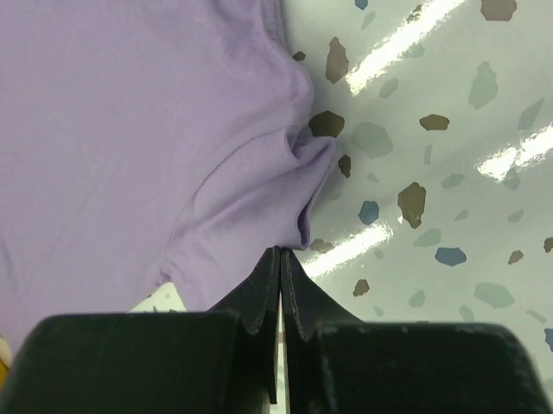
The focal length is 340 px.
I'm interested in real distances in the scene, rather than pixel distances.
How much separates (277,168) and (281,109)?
36 millimetres

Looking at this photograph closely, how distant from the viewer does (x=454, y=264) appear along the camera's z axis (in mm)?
193

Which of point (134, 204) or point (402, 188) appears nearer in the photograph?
point (402, 188)

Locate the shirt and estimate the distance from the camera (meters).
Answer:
(130, 129), 0.263 meters

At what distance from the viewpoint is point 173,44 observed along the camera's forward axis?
21.9 centimetres

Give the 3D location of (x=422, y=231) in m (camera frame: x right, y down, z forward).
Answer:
(0.080, 0.011, 0.194)

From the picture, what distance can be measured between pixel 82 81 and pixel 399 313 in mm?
294

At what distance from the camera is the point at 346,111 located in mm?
189

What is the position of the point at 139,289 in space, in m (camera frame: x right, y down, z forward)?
(-0.140, 0.075, 0.330)

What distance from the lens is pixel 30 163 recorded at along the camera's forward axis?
0.338m

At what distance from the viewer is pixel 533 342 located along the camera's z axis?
0.618ft

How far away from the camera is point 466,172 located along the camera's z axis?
0.174m

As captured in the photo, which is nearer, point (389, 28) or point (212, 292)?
point (389, 28)

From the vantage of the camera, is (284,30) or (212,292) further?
(212,292)

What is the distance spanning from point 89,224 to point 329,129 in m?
0.263

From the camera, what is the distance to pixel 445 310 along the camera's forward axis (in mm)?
204

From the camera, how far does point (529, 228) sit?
170 mm

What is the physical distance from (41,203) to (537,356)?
0.441 meters
